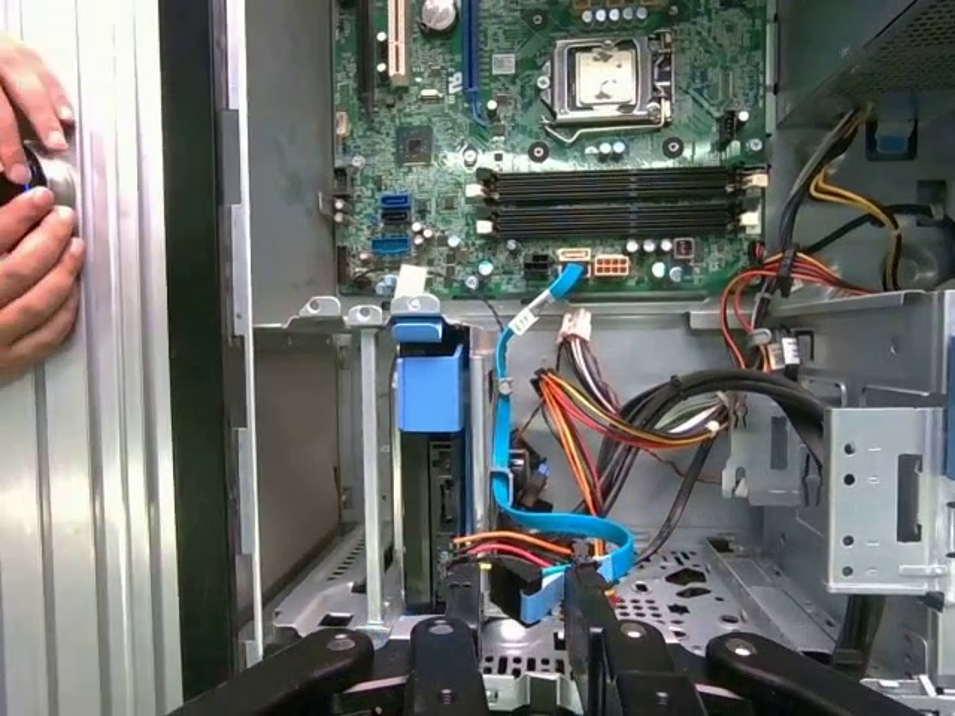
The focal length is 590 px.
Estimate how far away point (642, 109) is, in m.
0.330
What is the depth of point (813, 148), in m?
0.335
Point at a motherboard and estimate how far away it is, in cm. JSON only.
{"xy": [523, 137], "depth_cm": 34.2}
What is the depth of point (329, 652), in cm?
10.3
